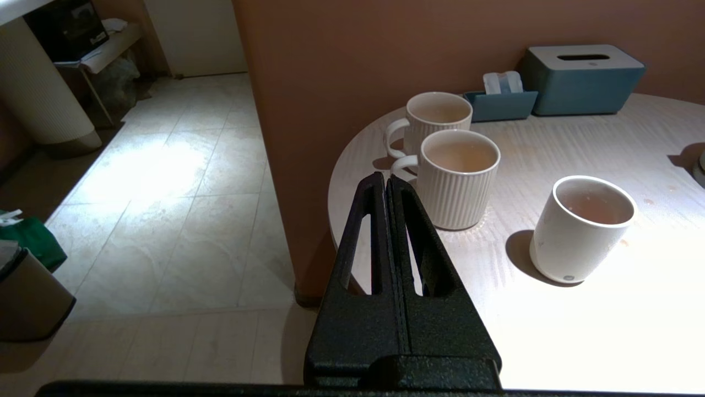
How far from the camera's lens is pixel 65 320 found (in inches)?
45.25

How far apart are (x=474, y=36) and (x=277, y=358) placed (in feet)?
3.187

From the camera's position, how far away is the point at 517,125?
64.1 centimetres

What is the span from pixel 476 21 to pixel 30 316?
146.3 cm

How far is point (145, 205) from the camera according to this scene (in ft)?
4.922

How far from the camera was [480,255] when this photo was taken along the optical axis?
428 mm

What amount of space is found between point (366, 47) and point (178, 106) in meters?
1.824

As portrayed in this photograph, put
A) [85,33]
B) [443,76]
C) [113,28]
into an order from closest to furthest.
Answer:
[443,76] → [85,33] → [113,28]

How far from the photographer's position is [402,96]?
73.4 centimetres

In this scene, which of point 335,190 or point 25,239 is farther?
point 25,239

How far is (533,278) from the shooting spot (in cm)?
40.0

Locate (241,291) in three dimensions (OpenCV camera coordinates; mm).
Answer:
(-374, 299, 1201)

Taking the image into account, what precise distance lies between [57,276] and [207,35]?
1742 millimetres

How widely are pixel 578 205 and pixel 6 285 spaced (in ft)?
4.625

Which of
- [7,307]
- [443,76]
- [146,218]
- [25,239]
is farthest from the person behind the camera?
[146,218]

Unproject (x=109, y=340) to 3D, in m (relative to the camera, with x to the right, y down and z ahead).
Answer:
(-0.760, 0.429, 1.097)

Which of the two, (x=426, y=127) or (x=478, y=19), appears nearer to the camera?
(x=426, y=127)

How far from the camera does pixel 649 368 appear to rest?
0.320 meters

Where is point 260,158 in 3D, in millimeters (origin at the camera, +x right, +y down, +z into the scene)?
(-447, -224, 1743)

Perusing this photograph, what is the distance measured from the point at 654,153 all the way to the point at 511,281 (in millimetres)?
398

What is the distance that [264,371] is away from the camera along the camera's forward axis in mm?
1018

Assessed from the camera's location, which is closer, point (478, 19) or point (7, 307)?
point (478, 19)

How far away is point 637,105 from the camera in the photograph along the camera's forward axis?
67.7 cm
